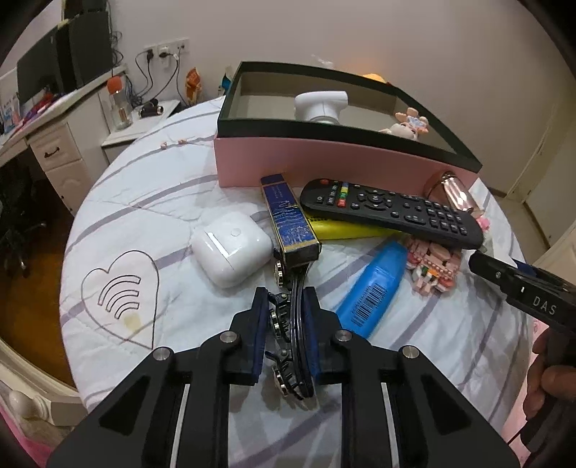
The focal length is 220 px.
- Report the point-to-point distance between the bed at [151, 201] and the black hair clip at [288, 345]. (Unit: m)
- around 0.145 m
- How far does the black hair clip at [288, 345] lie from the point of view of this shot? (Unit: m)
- around 0.103 m
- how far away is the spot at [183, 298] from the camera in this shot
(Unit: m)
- around 0.115 m
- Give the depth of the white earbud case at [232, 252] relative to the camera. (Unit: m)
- around 0.120 m
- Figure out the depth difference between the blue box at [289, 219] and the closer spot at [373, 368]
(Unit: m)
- around 0.069 m
